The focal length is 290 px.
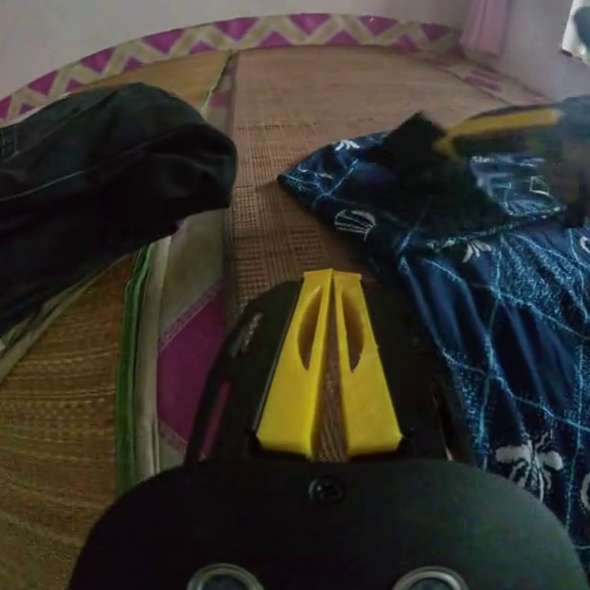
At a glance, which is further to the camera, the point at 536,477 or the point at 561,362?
the point at 561,362

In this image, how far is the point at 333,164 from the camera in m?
0.408

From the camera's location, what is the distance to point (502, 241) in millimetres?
310

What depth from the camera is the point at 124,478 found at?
7.49 inches

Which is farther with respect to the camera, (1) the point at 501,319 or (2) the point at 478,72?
(2) the point at 478,72

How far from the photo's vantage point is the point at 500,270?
28.2cm

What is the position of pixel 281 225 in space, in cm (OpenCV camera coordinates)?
(-1.8, -8.6, 35.1)

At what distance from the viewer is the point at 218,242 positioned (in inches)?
13.84

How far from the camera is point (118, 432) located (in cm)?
21.2

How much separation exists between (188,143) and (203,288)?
0.500 ft

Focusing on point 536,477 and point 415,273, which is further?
point 415,273

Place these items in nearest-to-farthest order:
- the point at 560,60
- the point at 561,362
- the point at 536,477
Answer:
the point at 536,477 → the point at 561,362 → the point at 560,60

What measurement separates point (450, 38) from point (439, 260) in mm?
2161

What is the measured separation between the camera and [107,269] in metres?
0.306

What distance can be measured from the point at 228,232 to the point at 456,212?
11.62 inches

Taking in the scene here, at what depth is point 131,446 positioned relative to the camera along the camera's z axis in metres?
0.208

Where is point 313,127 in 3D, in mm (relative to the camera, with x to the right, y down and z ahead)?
(30, -345, 531)

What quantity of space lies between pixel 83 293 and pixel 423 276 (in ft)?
1.257

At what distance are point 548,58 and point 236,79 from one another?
1.678 metres

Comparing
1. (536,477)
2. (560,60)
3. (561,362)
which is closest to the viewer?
(536,477)

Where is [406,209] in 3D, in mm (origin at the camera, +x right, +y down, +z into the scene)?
(140, -108, 334)

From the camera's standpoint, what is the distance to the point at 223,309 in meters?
0.299

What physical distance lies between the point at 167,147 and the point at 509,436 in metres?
0.394
